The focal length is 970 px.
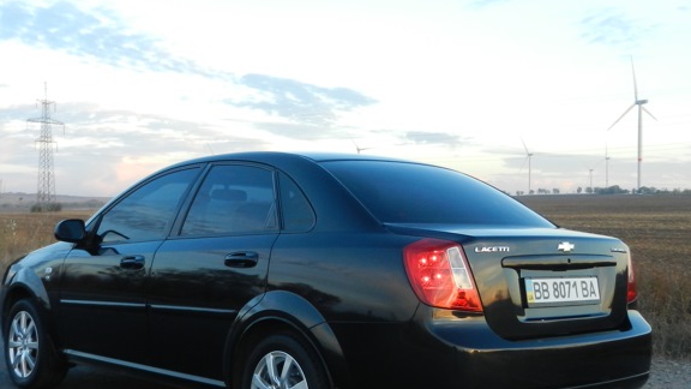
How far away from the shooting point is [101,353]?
603cm

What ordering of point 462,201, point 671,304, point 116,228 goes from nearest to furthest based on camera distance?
point 462,201
point 116,228
point 671,304

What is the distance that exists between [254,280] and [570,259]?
1563 mm

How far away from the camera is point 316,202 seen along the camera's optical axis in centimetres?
486

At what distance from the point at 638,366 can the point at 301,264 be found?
177cm

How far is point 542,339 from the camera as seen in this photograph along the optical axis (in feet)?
14.4

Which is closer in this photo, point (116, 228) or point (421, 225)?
point (421, 225)

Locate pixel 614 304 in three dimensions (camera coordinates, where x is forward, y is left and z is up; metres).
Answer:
(4.81, -1.36, -0.55)

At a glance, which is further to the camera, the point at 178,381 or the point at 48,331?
the point at 48,331

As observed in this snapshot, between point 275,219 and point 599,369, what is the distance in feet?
5.88

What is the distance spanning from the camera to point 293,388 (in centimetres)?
467

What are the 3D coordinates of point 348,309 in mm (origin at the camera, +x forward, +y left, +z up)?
(4387, -14, -521)

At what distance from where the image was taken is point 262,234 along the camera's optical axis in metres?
5.00

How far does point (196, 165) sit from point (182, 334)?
1060 millimetres

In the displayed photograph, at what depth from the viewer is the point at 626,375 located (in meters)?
4.72

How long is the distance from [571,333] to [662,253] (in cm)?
2017

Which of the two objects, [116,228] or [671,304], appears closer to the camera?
[116,228]

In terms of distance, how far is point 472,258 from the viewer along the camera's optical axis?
14.0 feet

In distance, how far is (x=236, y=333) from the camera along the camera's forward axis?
4904 millimetres

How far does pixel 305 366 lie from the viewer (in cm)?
455

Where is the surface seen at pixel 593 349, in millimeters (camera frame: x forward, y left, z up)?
(4542, -1180, -739)

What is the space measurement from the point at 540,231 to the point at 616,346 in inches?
26.5

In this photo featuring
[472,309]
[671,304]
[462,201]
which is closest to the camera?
[472,309]
